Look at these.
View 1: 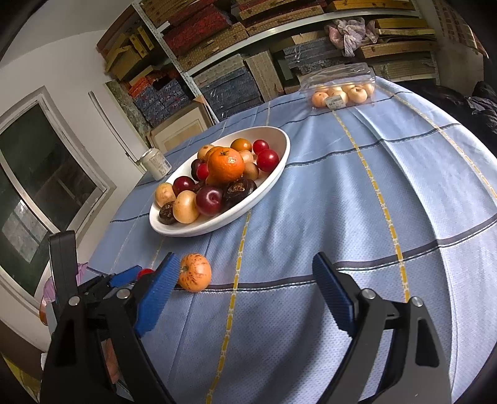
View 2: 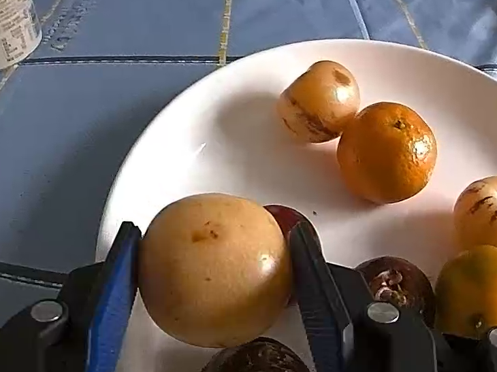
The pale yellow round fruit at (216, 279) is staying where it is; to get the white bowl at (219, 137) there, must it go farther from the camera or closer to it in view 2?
Closer.
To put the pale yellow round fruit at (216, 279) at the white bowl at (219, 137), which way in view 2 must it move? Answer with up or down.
Up.
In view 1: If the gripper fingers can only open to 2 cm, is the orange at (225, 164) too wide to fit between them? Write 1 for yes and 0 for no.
1
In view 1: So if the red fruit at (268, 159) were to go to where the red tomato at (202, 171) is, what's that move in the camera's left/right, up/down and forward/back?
9.9 cm to the left, 0.5 cm down, 5.9 cm forward.
